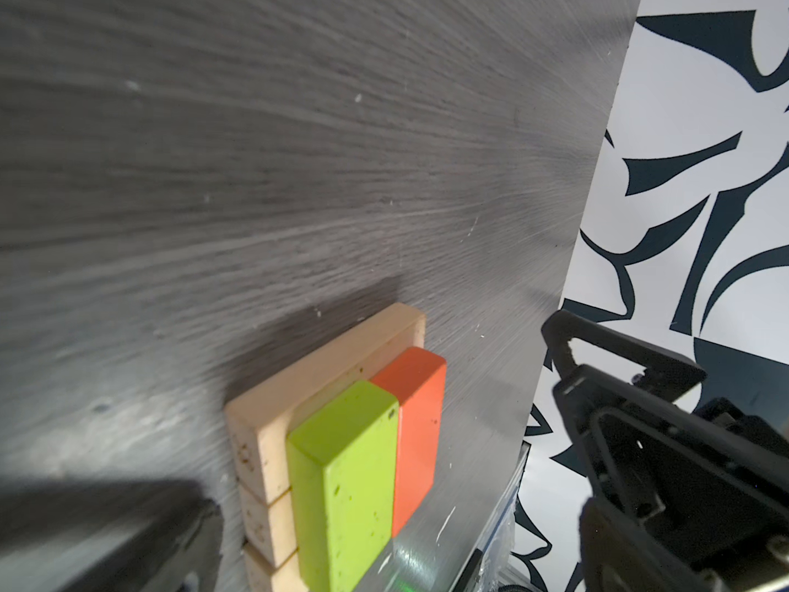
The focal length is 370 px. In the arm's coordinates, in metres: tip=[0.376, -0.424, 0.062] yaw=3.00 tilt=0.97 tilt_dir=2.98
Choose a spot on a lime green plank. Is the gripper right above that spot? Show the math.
Lime green plank: pixel (345, 491)
Where the gripper would land: (353, 496)
Offset right in the picture ≈ -0.003 m
Offset up in the picture ≈ 0.004 m
Picture right, in the arm's axes = (cos(yaw), sin(yaw)) = (cos(3.00), sin(3.00)) = (-0.990, 0.141)
Picture up, in the arm's axes = (-sin(yaw), cos(yaw)) = (-0.141, -0.990)
Move = offset right · picture right + offset up · picture up = -0.003 · (-0.990, 0.141) + 0.004 · (-0.141, -0.990) = (0.002, -0.004) m
New position = tip + move = (0.376, -0.424) + (0.002, -0.004) = (0.378, -0.428) m
Distance to move = √(0.002² + (-0.004)²) = 0.004 m
Lined up (within 0.02 m)? 0.004 < 0.02, so yes
